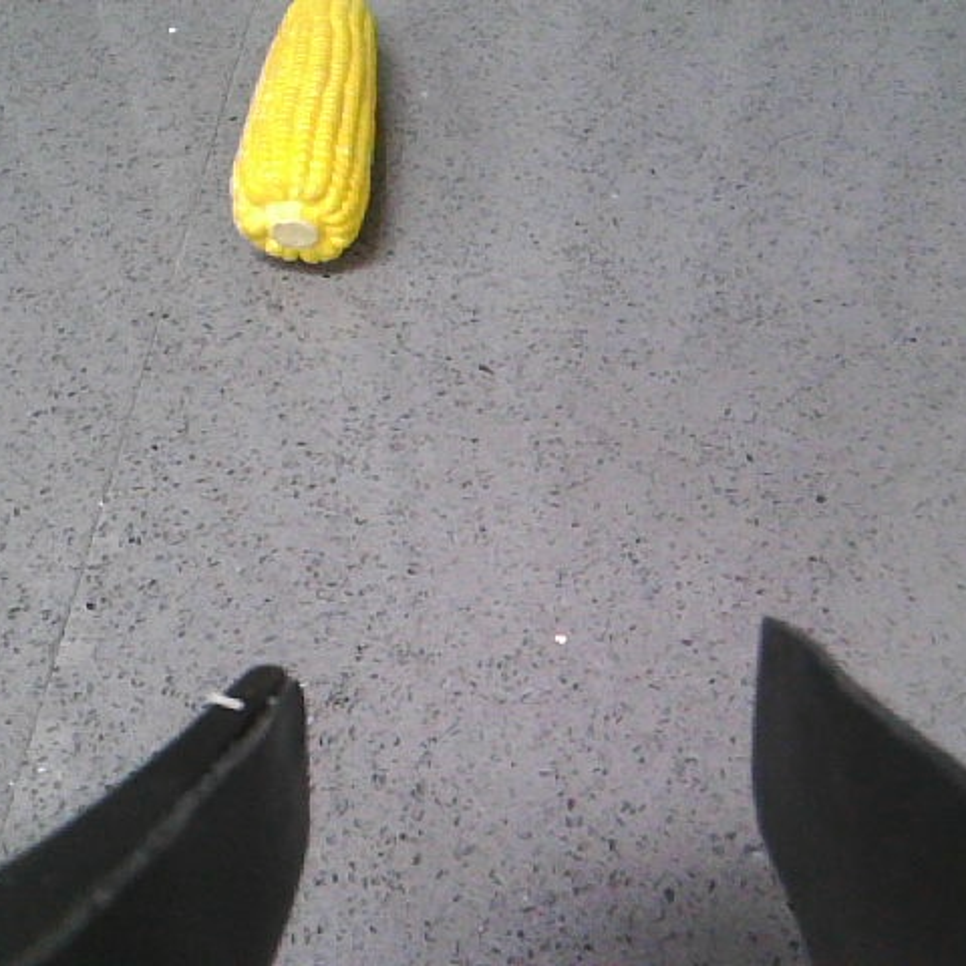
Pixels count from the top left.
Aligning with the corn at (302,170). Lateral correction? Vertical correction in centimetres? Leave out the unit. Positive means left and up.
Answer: [8.4, 4.2]
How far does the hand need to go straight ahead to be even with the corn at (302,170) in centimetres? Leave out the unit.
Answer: 28.3
